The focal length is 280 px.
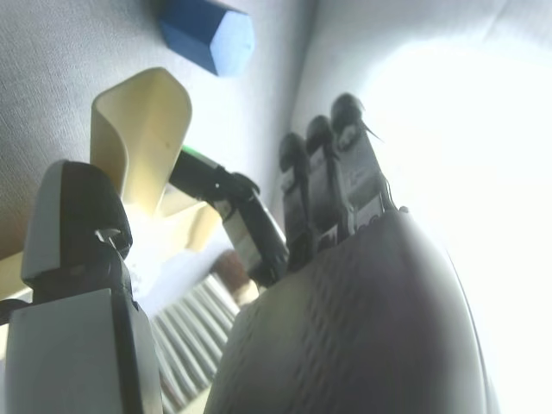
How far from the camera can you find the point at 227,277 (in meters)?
0.356

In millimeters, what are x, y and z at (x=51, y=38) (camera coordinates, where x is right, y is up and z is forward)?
(-95, 71, 107)

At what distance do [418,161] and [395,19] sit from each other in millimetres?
121

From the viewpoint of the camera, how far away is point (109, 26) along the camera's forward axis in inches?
4.80

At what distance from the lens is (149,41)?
5.55 inches

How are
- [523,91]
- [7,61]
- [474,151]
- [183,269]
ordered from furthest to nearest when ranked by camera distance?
[183,269] > [474,151] > [523,91] > [7,61]

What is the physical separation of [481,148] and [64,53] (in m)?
0.273

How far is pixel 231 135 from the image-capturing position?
241 mm

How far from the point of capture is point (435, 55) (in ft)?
0.684

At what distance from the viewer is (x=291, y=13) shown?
0.219 m

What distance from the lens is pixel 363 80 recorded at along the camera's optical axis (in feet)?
0.837

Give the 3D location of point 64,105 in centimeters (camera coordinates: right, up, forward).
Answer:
(-10.3, 5.1, 12.5)

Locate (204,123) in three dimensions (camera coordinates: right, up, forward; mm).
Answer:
(-66, 70, 207)

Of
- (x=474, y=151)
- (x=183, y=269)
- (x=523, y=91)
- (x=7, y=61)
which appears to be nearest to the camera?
(x=7, y=61)

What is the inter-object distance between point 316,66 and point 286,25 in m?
0.056

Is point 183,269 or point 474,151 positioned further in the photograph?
point 183,269

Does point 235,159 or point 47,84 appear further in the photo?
point 235,159

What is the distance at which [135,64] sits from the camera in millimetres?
141

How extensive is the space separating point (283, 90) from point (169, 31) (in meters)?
0.142

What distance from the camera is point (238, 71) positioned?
0.153m

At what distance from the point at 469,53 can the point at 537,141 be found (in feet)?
0.262

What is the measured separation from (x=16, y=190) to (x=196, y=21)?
113 millimetres

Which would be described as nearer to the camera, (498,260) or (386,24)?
(386,24)
